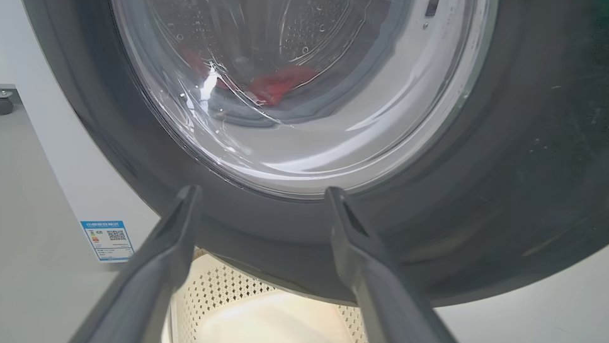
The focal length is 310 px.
[INFO] lens-to-point (126, 224) distance: 17.6 in
[INFO] range to point (394, 11): 13.8 in
[INFO] point (21, 260) depth from viewpoint: 15.9 in
[INFO] range to point (12, 14): 9.6 in
